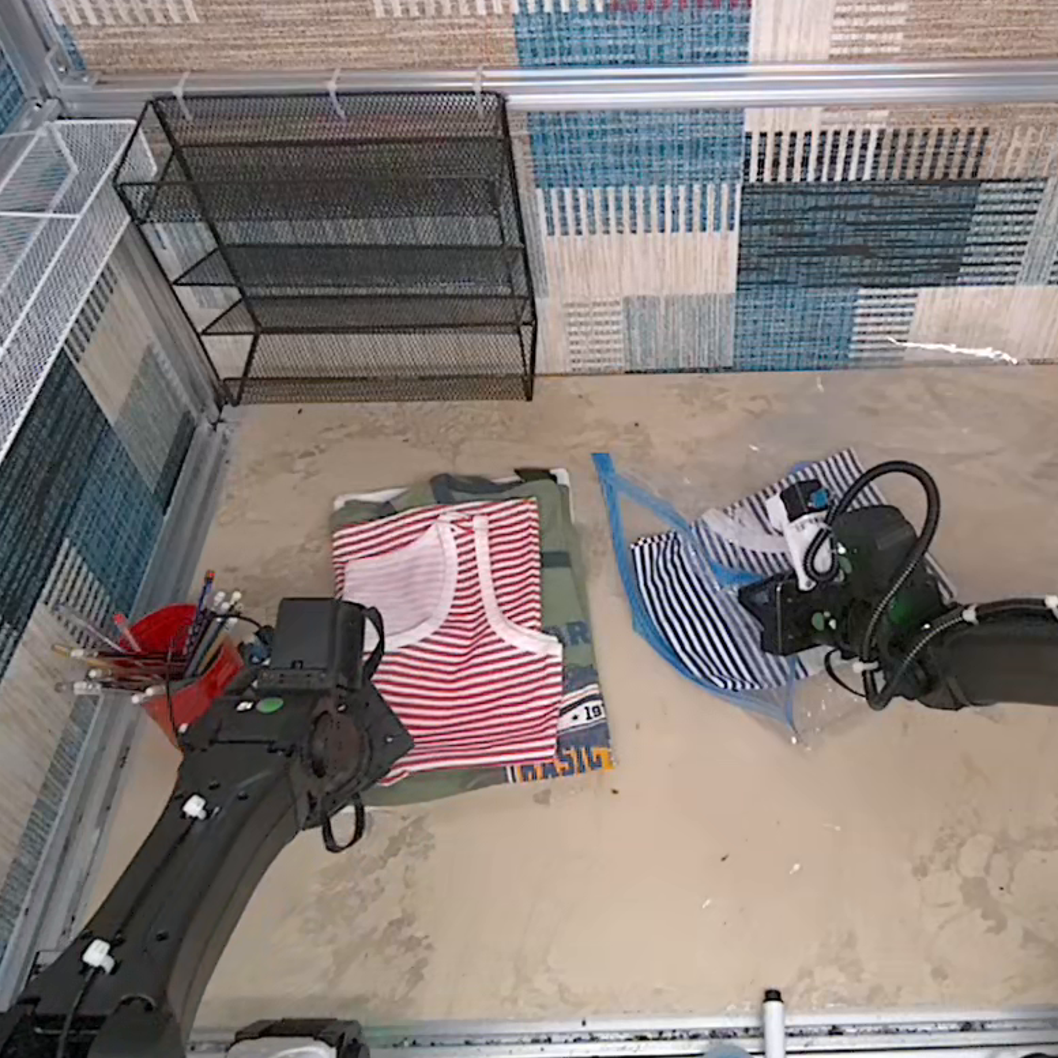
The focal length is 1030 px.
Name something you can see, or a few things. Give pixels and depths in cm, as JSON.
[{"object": "pens in red cup", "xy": [124, 670], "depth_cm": 87.1}, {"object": "black mesh shelf rack", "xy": [315, 237], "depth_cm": 111.1}]
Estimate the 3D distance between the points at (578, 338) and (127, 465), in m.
0.51
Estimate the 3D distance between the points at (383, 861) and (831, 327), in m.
0.75
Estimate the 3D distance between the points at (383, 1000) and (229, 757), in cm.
34.4
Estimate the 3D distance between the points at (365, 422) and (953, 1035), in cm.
85.8
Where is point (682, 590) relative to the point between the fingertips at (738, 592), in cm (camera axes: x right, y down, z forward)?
-5.3, 0.2, 4.4
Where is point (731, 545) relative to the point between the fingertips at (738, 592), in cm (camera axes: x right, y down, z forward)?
-0.2, -4.2, 6.9
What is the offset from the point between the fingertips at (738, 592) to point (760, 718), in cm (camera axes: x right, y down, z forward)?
1.5, 10.6, -6.4
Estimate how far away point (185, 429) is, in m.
1.25
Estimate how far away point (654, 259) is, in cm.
114.7
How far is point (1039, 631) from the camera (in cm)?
64.9
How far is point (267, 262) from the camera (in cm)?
112.9
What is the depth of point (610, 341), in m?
1.23
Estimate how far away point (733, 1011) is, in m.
0.81
